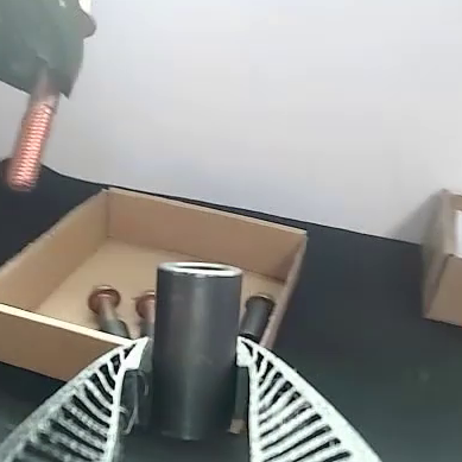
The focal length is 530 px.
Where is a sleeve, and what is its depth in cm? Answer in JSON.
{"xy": [198, 307], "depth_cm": 11.4}
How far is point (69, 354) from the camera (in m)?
0.28
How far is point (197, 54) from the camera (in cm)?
42.5
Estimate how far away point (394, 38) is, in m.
0.39
